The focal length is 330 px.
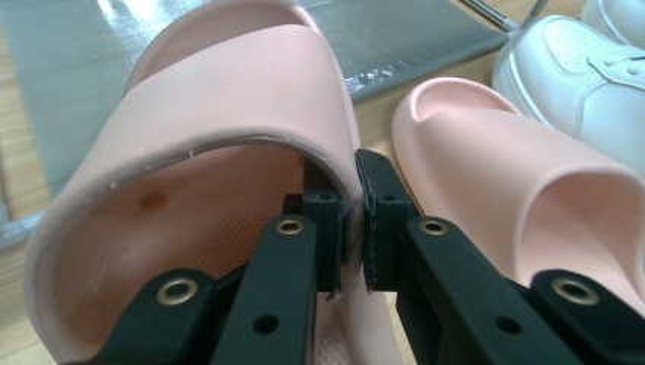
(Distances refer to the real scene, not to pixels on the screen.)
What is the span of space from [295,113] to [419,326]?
5.9 cm

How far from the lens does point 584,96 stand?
0.228 meters

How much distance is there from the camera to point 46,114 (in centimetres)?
22.6

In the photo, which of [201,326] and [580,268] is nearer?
[201,326]

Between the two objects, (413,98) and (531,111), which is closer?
(413,98)

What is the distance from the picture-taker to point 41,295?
0.085m

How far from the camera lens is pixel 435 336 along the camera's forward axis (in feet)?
0.216

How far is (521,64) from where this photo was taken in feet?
0.884

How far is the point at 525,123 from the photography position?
0.184 m

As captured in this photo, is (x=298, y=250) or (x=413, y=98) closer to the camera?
(x=298, y=250)

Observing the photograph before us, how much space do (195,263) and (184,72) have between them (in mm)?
74

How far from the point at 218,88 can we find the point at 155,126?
20 mm

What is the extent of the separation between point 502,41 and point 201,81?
1.164 feet

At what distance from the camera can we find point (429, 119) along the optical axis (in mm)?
207

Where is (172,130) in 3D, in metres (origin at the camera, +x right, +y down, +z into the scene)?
(-0.037, -0.013, 0.082)

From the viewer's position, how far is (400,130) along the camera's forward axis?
22.9 centimetres

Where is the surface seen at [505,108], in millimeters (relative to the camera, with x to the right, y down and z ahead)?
(136, -54, 240)

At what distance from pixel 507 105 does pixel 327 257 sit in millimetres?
221

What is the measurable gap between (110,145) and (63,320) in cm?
5.2

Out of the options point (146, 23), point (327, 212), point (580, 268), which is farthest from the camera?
point (146, 23)

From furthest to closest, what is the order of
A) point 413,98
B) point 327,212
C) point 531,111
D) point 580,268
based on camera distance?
1. point 531,111
2. point 413,98
3. point 580,268
4. point 327,212

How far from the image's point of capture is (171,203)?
13.7 cm

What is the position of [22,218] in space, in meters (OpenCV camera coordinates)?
(-0.165, 0.020, 0.181)
